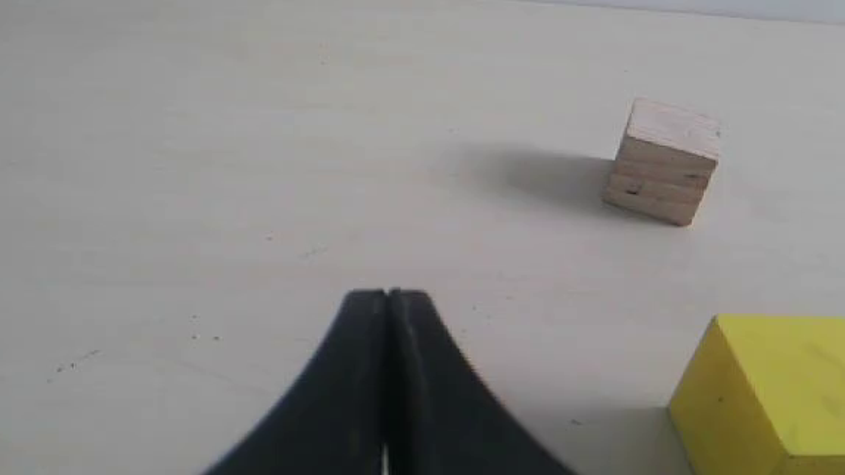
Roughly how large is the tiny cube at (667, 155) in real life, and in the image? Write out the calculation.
True size ≈ 6.7 cm
Opposite edges: (648, 214), (683, 109)
Size in pixels = sqrt((683 - 648)^2 + (214 - 109)^2) = 111 px
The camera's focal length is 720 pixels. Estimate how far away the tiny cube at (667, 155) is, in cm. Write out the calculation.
Depth = focal length * true size / size in pixels = 720 * 6.7 / 111 = 43.5 cm
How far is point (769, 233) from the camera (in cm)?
42.8
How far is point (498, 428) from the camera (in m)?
0.078
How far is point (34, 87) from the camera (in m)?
0.484
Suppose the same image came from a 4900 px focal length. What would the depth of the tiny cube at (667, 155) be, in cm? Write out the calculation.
Depth = focal length * true size / size in pixels = 4900 * 6.7 / 111 = 295.8 cm
